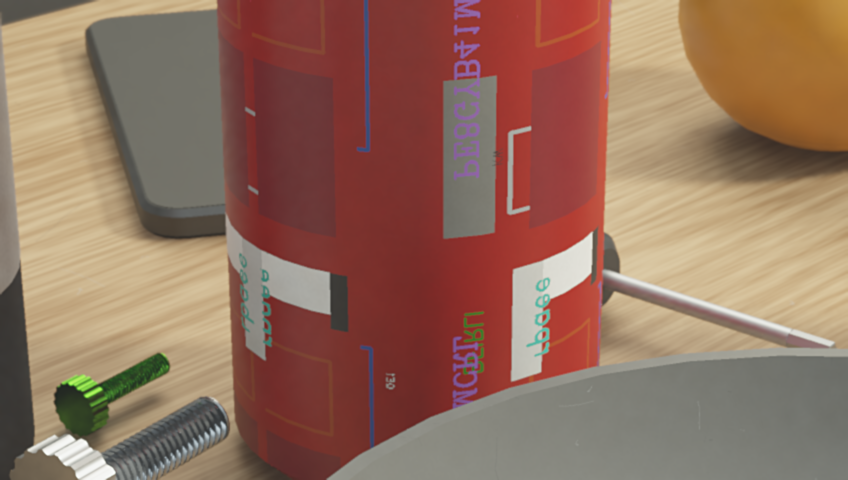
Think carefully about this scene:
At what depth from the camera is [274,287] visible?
0.410 m

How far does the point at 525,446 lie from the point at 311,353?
0.186ft

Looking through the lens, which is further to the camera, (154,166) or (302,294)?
(154,166)

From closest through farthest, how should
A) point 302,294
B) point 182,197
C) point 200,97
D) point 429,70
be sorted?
point 429,70 < point 302,294 < point 182,197 < point 200,97

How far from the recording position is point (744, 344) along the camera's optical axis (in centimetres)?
48.8

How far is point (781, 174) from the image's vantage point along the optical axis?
57.9cm

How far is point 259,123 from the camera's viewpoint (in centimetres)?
39.9

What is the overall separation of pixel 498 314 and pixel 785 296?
0.128 meters

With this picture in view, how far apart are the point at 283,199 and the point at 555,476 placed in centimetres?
7.3

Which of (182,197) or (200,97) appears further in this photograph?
(200,97)

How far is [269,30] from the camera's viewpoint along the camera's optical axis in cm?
38.9

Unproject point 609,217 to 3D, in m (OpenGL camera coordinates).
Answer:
(0.047, 0.006, -0.553)

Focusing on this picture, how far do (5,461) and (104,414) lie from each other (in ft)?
0.083

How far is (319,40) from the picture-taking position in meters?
0.383

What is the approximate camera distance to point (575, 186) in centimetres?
40.6

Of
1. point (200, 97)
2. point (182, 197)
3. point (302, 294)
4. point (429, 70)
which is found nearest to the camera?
point (429, 70)

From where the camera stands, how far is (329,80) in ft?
1.264

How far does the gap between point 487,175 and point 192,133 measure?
0.676 ft

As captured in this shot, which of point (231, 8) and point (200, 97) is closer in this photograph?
point (231, 8)

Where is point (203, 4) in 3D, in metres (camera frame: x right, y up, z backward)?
(-0.071, 0.076, -0.711)

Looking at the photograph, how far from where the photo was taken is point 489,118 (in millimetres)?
388

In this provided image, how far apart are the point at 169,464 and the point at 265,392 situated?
0.023 m

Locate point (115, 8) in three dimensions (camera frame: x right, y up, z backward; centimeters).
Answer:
(-9.9, 7.4, -70.8)
